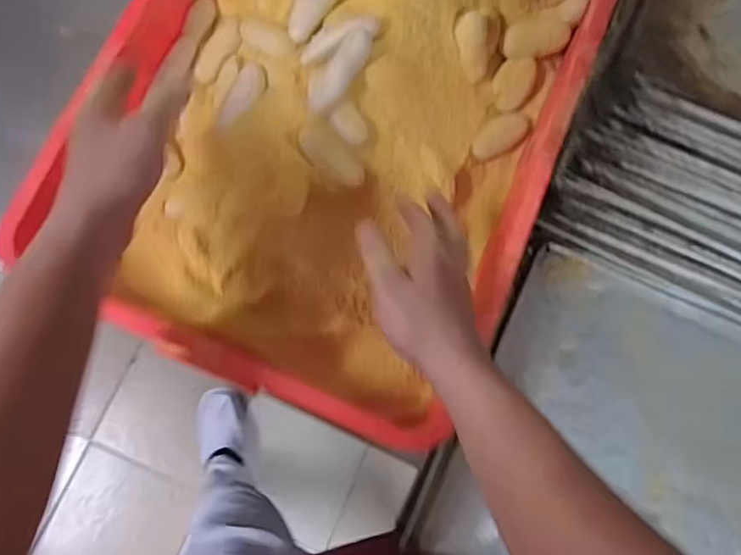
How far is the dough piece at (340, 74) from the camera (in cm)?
52.7
